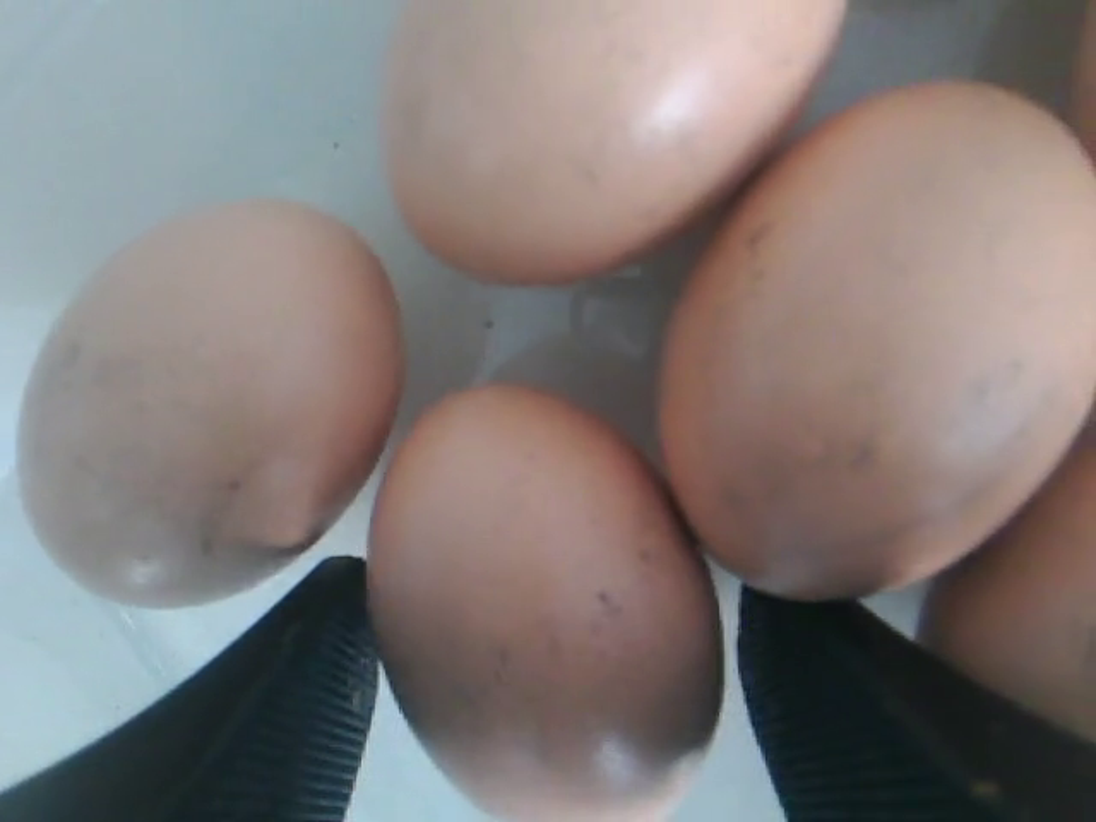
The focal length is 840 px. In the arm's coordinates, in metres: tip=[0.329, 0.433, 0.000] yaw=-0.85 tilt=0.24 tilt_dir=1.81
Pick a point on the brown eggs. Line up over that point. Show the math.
Brown eggs: pixel (548, 617)
Going straight down, the gripper lands at: (556, 615)
Error right in the picture ≈ 0.003 m
Error up in the picture ≈ 0.016 m
Picture right, in the arm's axes = (cos(yaw), sin(yaw)) = (cos(-0.85), sin(-0.85)) = (0.660, -0.751)
Picture up, in the arm's axes = (-sin(yaw), cos(yaw)) = (0.751, 0.660)
Move = error right × picture right + error up × picture up = 0.003 × (0.660, -0.751) + 0.016 × (0.751, 0.660) = (0.014, 0.008) m
Goal = tip + move = (0.329, 0.433) + (0.014, 0.008) = (0.343, 0.441) m
Distance to move = √(0.014² + 0.008²) = 0.016 m
Lined up before the move (within 0.02 m)? 0.016 < 0.02, so yes
